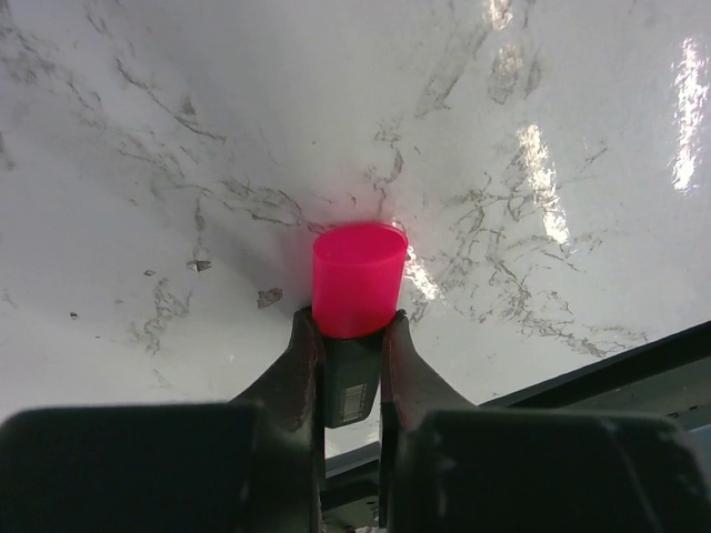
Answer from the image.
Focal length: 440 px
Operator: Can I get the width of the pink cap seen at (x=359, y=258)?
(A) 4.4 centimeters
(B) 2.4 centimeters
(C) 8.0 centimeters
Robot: B
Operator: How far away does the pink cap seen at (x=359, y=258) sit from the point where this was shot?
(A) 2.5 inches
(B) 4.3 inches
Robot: B
